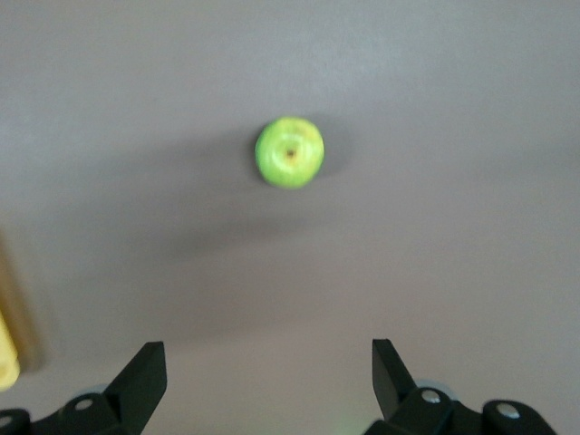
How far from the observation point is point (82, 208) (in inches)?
18.38

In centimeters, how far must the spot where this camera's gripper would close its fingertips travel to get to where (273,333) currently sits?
39.6

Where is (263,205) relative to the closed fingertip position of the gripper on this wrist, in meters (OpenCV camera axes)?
(-0.028, -0.078, 0.311)

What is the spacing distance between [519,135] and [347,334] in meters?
0.371

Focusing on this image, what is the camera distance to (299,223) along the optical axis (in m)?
0.485

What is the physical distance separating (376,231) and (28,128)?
468 mm

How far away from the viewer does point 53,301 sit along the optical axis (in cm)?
51.0

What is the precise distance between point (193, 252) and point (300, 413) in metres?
0.341

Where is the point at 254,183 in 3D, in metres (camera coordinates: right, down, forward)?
(-0.050, -0.047, 0.465)

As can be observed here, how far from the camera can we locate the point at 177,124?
43.7 cm

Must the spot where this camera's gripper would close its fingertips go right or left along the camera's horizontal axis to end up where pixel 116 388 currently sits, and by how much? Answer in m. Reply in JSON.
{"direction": "left", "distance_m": 0.047}

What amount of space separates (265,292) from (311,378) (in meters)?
0.177

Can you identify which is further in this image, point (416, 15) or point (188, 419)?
point (188, 419)

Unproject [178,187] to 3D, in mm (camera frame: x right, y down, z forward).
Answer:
(-151, -42, 462)

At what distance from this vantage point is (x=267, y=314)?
0.530 meters

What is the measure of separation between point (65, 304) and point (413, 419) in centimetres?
56.1

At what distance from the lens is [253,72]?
42.1 centimetres

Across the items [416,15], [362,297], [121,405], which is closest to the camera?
[121,405]

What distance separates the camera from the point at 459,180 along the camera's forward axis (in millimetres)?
473

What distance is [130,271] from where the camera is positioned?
0.499m

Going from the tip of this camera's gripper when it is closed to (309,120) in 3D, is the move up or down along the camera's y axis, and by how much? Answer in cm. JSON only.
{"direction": "up", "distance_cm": 18.3}

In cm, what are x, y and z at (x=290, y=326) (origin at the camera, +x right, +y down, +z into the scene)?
(-0.3, 16.6, 53.8)

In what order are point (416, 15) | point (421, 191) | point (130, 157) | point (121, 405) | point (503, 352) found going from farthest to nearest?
point (503, 352)
point (421, 191)
point (130, 157)
point (416, 15)
point (121, 405)

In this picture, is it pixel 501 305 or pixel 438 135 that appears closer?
pixel 438 135

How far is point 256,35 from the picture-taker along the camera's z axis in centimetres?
40.8

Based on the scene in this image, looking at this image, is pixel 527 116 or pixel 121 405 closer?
pixel 121 405

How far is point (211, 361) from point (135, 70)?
431 mm
